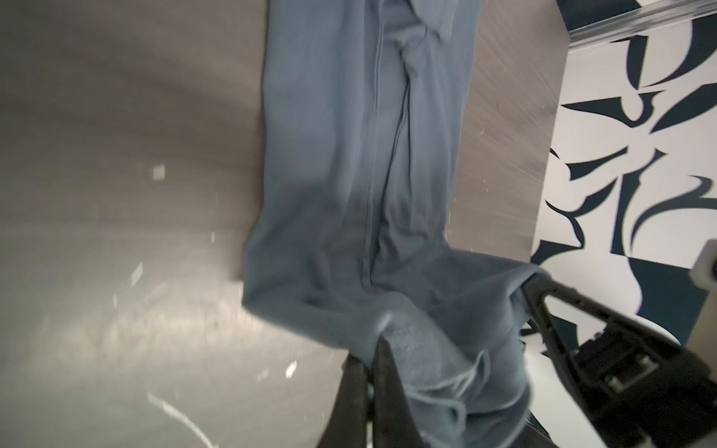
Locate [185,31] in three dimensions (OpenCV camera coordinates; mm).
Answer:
(-105, -100, 146)

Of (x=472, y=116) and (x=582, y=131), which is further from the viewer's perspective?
(x=582, y=131)

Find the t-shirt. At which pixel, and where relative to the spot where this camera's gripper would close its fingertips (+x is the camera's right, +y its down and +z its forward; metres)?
(349, 155), offset (-0.013, -0.101, 0.130)

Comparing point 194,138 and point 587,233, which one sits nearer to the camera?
point 194,138

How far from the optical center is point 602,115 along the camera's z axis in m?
0.572

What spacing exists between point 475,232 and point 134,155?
413 mm

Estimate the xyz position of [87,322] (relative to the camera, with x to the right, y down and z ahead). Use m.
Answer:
(-0.151, 0.055, 0.136)

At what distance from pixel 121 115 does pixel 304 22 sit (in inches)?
5.19

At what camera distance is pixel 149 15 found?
135mm

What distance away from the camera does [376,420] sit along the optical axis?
61 millimetres

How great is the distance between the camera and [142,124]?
139 mm

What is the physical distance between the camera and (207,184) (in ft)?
0.534

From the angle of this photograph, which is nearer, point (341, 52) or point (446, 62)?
point (341, 52)

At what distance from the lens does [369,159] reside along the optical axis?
244mm

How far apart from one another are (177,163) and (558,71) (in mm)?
730

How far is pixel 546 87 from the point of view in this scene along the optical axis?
1.735ft

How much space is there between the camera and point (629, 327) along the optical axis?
0.496 ft

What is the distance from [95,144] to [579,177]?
2.611 feet
